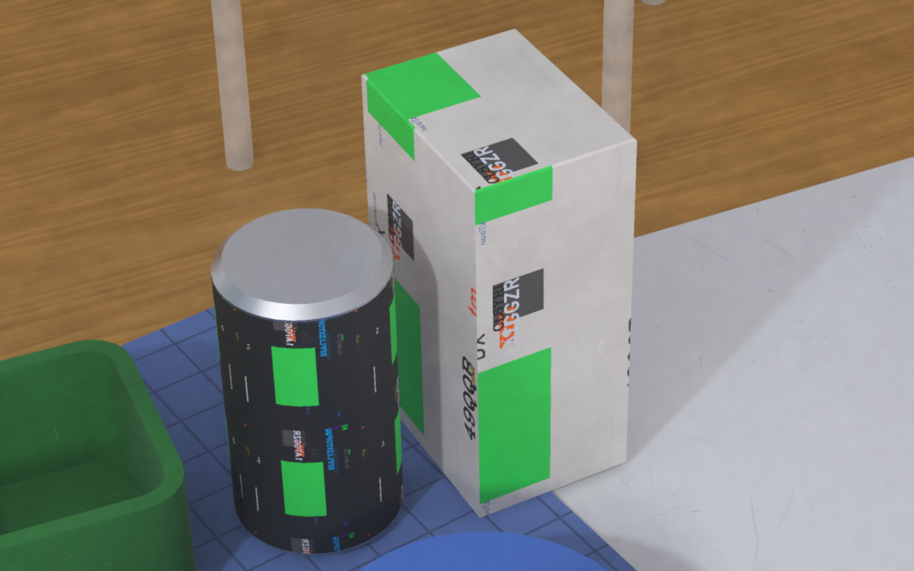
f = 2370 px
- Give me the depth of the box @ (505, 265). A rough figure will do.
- Approximately 0.85 meters.
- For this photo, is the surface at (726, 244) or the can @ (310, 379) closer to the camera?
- The can @ (310, 379).
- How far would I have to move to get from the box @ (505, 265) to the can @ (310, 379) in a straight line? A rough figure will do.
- Approximately 0.08 meters.
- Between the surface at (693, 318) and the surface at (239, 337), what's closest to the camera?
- The surface at (239, 337).
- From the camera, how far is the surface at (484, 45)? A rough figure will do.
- Approximately 0.90 meters.
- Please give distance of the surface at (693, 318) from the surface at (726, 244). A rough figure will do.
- Approximately 0.06 meters.
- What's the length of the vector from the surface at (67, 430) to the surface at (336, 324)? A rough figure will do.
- Approximately 0.15 meters.
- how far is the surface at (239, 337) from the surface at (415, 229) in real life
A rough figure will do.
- Approximately 0.08 meters.
